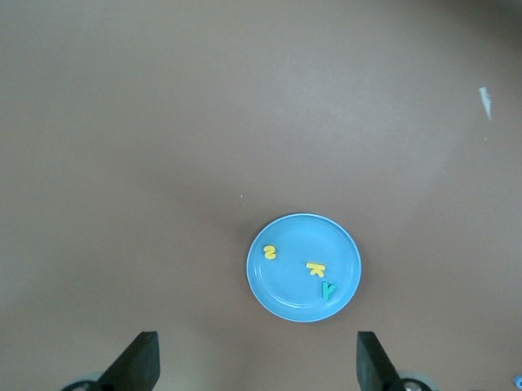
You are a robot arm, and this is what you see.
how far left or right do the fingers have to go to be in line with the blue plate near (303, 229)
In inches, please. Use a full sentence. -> The TCP must translate sideways to align with the blue plate near (303, 229), by 2.0 in right.
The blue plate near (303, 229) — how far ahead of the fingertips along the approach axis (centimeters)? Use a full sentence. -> The remaining forward travel before the fingers are even with the blue plate near (303, 229) is 42.6 cm.
